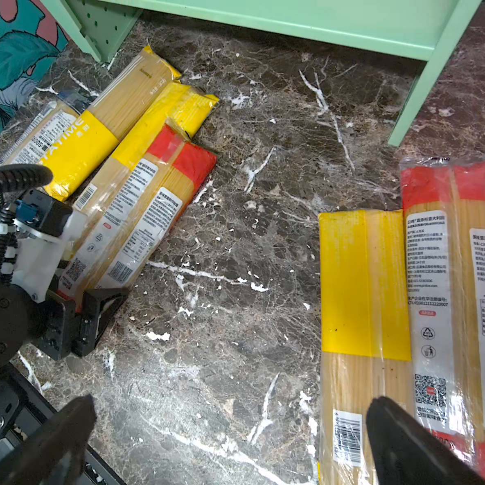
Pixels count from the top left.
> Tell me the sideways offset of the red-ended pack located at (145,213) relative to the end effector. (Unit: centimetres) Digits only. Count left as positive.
10.1
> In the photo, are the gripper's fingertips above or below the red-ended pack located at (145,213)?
below
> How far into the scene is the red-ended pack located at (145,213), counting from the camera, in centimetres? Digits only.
34.8
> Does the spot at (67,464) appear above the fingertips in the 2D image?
no
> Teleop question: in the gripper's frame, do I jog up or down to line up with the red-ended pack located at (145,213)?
down
